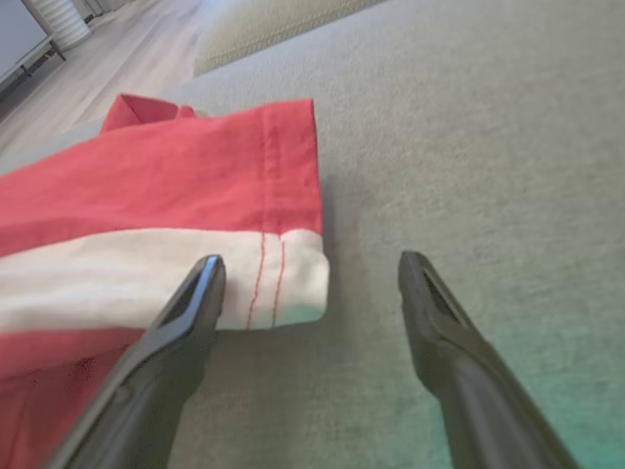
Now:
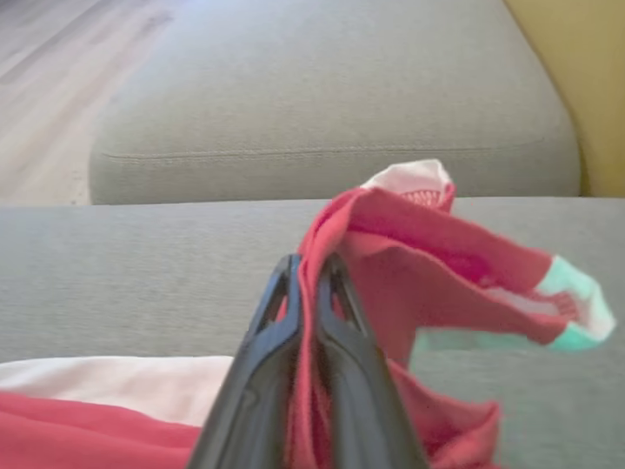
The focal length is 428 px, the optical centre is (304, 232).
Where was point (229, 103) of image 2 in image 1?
out of view
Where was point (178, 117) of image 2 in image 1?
[266, 5]
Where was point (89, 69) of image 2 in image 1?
[151, 88]
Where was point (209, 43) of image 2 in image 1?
out of view
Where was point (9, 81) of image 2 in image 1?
[86, 118]
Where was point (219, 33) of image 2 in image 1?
out of view
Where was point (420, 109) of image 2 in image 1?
out of view
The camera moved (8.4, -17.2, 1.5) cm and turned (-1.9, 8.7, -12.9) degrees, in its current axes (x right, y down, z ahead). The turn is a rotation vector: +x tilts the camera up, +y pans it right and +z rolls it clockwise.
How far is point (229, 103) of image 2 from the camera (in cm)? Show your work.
Same point in image 1: out of view, so can't triangulate
Depth ≈ 47.9 cm
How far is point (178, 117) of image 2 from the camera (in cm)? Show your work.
Same point in image 1: (266, 5)
Lens distortion: small
With the camera's turn undone = (266, 5) rotated by (1.9, -8.7, 12.9) degrees = (254, -28)
Parallax in y = -28 − 117 = -145 px
Pixels from centre = -28 − 232 = -260 px
Depth = (focal length × move down − pixels from centre × move ahead) ÷ parallax = (428 × (-17.2) − (-260) × 1.5) ÷ (-145) = (-7361.6 − (-390)) ÷ (-145) = -6971.6 ÷ (-145) = 48.1 cm
